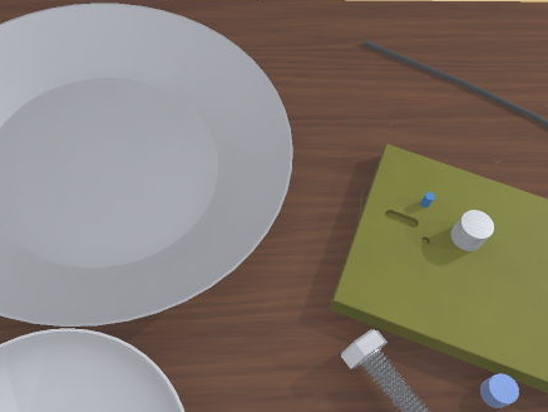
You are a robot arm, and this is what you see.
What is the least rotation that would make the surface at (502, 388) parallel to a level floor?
Approx. 0 degrees.
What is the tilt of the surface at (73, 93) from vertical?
Approx. 90 degrees.
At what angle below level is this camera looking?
Approx. 57 degrees.
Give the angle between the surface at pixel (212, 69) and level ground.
Approx. 30 degrees.
